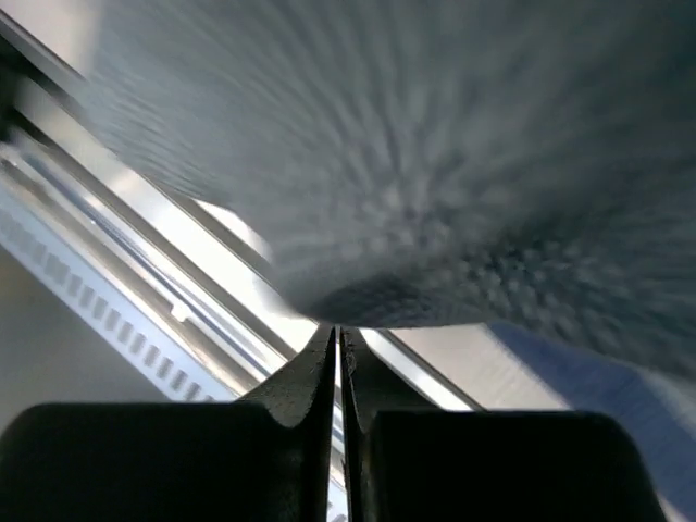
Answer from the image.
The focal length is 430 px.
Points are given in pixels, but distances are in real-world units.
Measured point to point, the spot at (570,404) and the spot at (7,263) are 0.335 metres apart.
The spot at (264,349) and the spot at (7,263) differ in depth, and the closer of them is the spot at (264,349).
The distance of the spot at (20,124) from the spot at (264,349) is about 0.189 metres.
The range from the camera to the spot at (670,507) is 0.168 metres.
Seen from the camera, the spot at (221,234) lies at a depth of 0.208 metres.
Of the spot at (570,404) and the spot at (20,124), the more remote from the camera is the spot at (20,124).
